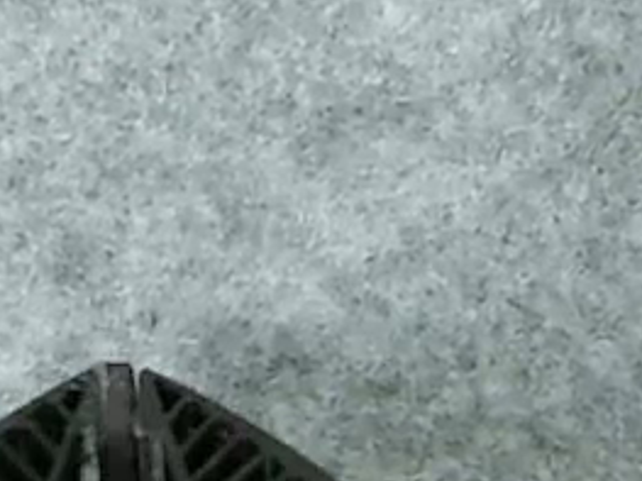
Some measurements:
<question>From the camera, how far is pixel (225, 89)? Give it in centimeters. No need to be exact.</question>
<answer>14</answer>
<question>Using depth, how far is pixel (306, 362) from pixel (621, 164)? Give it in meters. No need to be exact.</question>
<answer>0.05</answer>
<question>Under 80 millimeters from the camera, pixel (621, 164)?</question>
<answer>no</answer>
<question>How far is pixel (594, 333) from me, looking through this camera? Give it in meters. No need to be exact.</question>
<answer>0.15</answer>
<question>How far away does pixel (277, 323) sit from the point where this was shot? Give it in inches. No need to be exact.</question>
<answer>6</answer>
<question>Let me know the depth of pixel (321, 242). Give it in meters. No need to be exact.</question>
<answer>0.15</answer>
